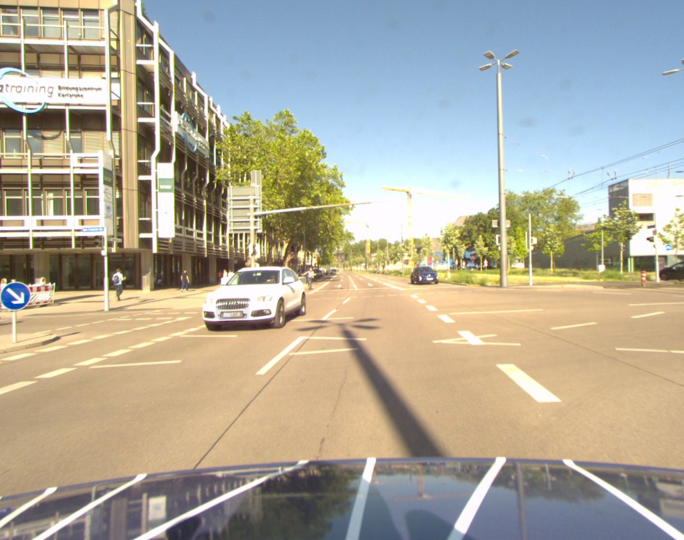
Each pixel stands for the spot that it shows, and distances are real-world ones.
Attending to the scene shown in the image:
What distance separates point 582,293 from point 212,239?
36.1 m

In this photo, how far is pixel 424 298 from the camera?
17.5 meters

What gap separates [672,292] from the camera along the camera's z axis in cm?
1559

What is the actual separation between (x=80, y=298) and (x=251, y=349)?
72.2ft

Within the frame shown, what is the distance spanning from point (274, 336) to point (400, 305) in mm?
7044

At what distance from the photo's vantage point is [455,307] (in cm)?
1354

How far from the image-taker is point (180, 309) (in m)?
18.1

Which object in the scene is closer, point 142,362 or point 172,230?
point 142,362

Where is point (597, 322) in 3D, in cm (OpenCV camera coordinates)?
(645, 134, 912)

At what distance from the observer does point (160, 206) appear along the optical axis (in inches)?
1083

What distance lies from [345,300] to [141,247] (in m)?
16.6

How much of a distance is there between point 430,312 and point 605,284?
51.8 feet

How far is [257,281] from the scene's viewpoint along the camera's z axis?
11.8m

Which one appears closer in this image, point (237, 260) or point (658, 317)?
point (658, 317)

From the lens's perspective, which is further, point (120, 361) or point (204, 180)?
point (204, 180)

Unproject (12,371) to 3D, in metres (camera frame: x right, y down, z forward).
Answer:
(-5.68, 1.76, 7.18)

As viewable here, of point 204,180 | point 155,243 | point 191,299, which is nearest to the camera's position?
point 191,299

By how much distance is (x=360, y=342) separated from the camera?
27.0 feet

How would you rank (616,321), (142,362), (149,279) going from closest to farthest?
(142,362), (616,321), (149,279)

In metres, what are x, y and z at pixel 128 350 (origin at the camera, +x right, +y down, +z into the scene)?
(-4.47, 1.70, 8.54)

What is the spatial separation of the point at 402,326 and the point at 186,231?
89.4 feet

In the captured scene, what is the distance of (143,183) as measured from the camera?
28098 mm

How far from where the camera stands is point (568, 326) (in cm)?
876
